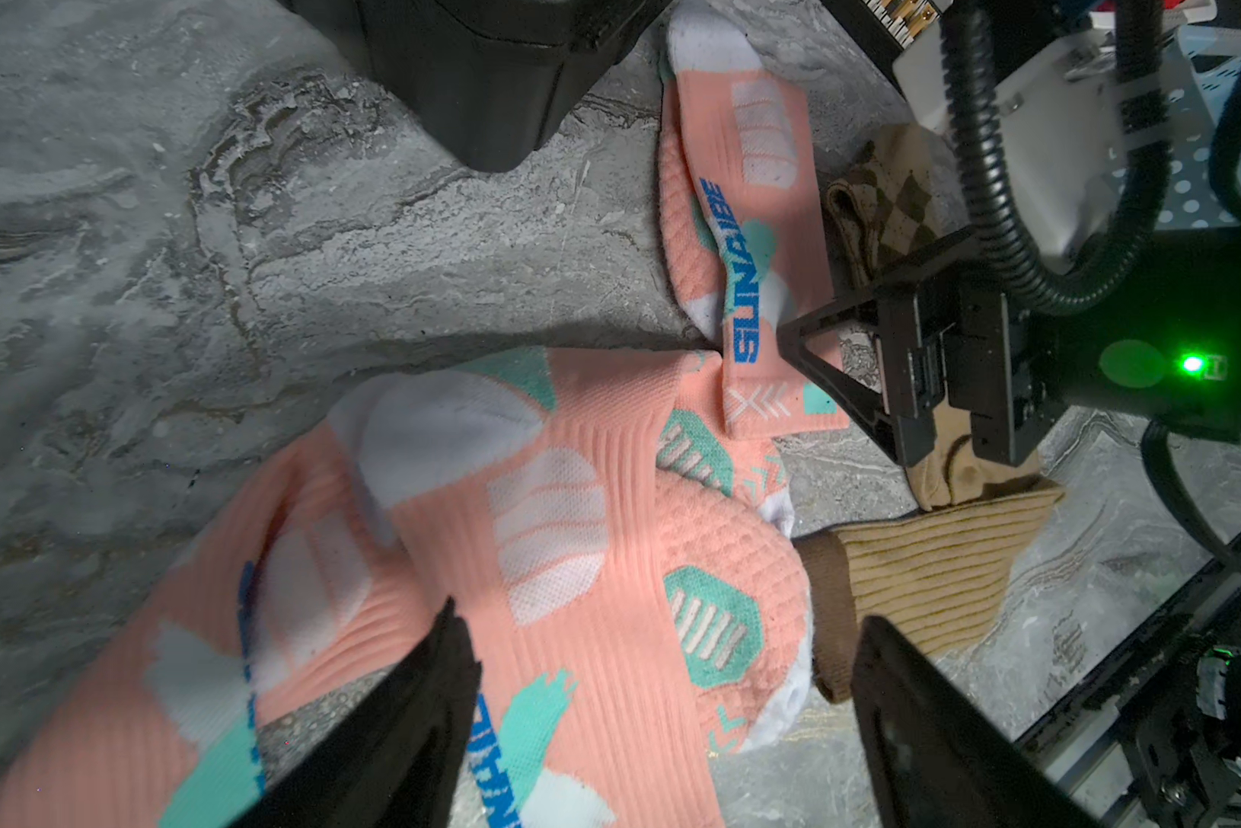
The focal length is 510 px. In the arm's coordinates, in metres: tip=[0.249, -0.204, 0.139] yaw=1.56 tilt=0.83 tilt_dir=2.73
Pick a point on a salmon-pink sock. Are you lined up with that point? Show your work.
Salmon-pink sock: at (548, 527)
Spot straight below the gripper: (557, 581)
Error right in the picture ≈ -0.004 m
Error up in the picture ≈ 0.018 m
Picture right, in the arm's axes = (cos(yaw), sin(yaw)) = (cos(1.56), sin(1.56)) = (0.011, 1.000)
Picture up, in the arm's axes = (-sin(yaw), cos(yaw)) = (-1.000, 0.011)
Move = error right × picture right + error up × picture up = -0.004 × (0.011, 1.000) + 0.018 × (-1.000, 0.011) = (-0.018, -0.004) m
Target = tip + move = (0.249, -0.204) + (-0.018, -0.004) = (0.231, -0.208) m
Distance to move = √((-0.018)² + (-0.004)²) = 0.018 m
Lined up (within 0.02 m)? 0.018 < 0.02, so yes
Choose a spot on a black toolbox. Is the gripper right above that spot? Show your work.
Black toolbox: at (461, 29)
Spot straight below the gripper: (557, 581)
Error right in the picture ≈ -0.049 m
Error up in the picture ≈ 0.144 m
Picture right, in the arm's axes = (cos(yaw), sin(yaw)) = (cos(1.56), sin(1.56)) = (0.011, 1.000)
Picture up, in the arm's axes = (-sin(yaw), cos(yaw)) = (-1.000, 0.011)
Move = error right × picture right + error up × picture up = -0.049 × (0.011, 1.000) + 0.144 × (-1.000, 0.011) = (-0.145, -0.047) m
Target = tip + move = (0.249, -0.204) + (-0.145, -0.047) = (0.104, -0.251) m
Distance to move = √((-0.145)² + (-0.047)²) = 0.152 m
Lined up (within 0.02 m)? 0.152 ≥ 0.02, so no
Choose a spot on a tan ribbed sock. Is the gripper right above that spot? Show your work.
Tan ribbed sock: at (936, 560)
Spot straight below the gripper: (557, 581)
Error right in the picture ≈ 0.204 m
Error up in the picture ≈ -0.001 m
Picture right, in the arm's axes = (cos(yaw), sin(yaw)) = (cos(1.56), sin(1.56)) = (0.011, 1.000)
Picture up, in the arm's axes = (-sin(yaw), cos(yaw)) = (-1.000, 0.011)
Move = error right × picture right + error up × picture up = 0.204 × (0.011, 1.000) + (-0.001) × (-1.000, 0.011) = (0.003, 0.204) m
Target = tip + move = (0.249, -0.204) + (0.003, 0.204) = (0.252, 0.000) m
Distance to move = √(0.003² + 0.204²) = 0.204 m
Lined up (within 0.02 m)? 0.204 ≥ 0.02, so no
